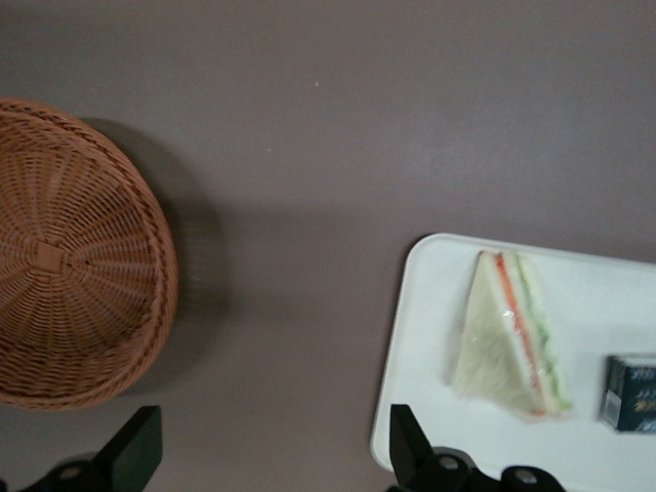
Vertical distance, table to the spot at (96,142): 4 centimeters.
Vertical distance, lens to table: 39 centimeters.
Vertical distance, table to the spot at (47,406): 6 centimeters.
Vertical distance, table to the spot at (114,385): 5 centimeters.
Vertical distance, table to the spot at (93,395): 6 centimeters.
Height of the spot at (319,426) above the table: 0 centimeters.
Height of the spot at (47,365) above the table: 3 centimeters.
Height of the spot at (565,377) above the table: 0 centimeters.
